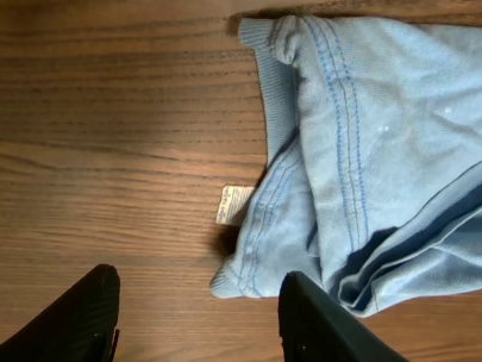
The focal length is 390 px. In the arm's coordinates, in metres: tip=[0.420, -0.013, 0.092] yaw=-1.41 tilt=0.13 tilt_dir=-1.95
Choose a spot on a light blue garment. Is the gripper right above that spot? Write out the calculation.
Light blue garment: at (417, 200)
Spot straight below the gripper: (178, 115)
Error right in the picture ≈ 0.133 m
Error up in the picture ≈ -0.056 m
Picture right, in the arm's axes = (cos(yaw), sin(yaw)) = (cos(-1.41), sin(-1.41)) = (0.160, -0.987)
Picture up, in the arm's axes = (-sin(yaw), cos(yaw)) = (0.987, 0.160)
Move = error right × picture right + error up × picture up = 0.133 × (0.160, -0.987) + (-0.056) × (0.987, 0.160) = (-0.034, -0.140) m
New position = tip + move = (0.420, -0.013) + (-0.034, -0.140) = (0.386, -0.153) m
Distance to move = √((-0.034)² + (-0.140)²) = 0.144 m
Lined up (within 0.02 m)? 0.144 ≥ 0.02, so no
